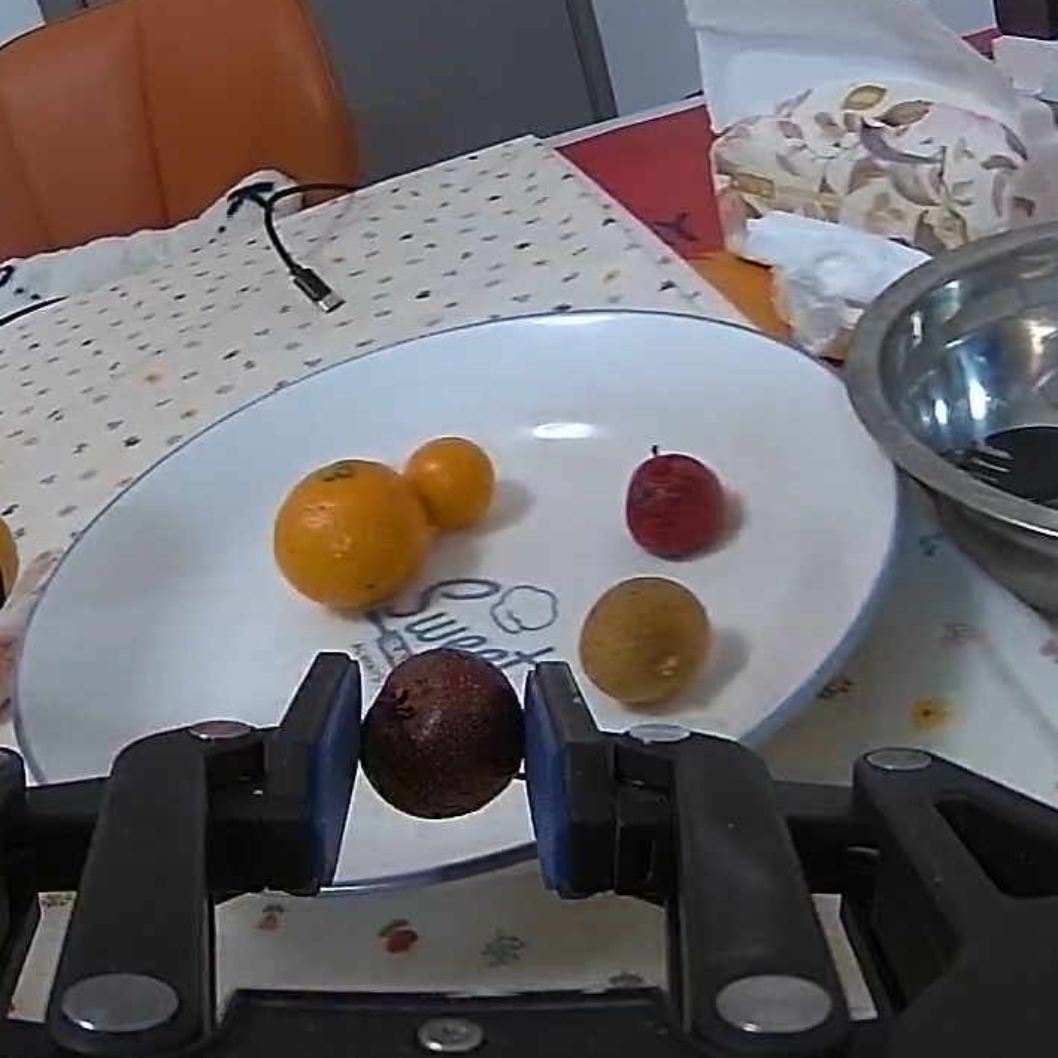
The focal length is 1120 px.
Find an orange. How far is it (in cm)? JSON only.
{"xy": [346, 539], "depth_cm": 27.1}
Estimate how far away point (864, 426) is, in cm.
22.3
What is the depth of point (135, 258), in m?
0.971
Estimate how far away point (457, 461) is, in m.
0.296
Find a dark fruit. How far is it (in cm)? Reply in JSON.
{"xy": [670, 499], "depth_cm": 26.1}
